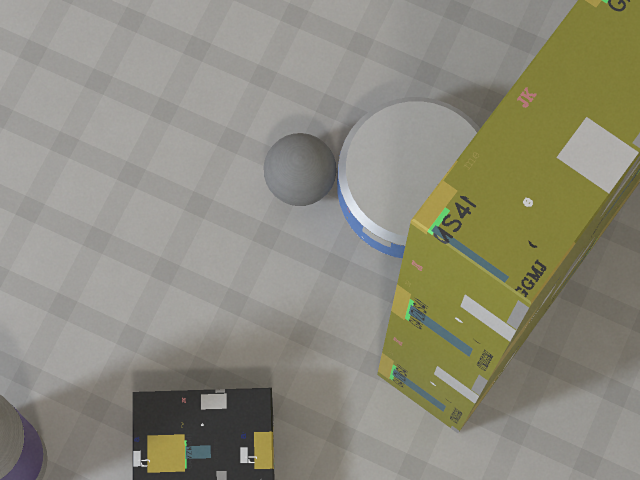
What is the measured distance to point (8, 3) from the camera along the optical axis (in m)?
0.939

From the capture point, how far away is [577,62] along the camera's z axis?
2.020ft

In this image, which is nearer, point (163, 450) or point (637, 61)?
point (637, 61)

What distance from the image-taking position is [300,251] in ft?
2.953

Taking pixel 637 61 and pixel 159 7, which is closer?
pixel 637 61

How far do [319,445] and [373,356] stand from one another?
2.23 inches

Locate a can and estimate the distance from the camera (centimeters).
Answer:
(397, 166), 87.7 centimeters

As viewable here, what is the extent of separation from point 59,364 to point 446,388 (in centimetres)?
21.9

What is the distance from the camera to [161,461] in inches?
32.97

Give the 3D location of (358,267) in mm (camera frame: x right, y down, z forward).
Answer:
(21, 15, 898)

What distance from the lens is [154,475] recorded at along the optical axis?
83.6cm

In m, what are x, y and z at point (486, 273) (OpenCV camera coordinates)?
(0.061, 0.012, 0.594)

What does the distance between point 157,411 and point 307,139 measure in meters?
0.166

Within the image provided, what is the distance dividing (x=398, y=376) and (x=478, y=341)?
0.170 m

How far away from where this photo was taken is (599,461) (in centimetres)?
87.0

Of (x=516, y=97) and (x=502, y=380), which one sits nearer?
(x=516, y=97)

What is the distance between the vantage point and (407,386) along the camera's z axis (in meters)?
0.855

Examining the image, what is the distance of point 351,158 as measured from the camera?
0.878 meters
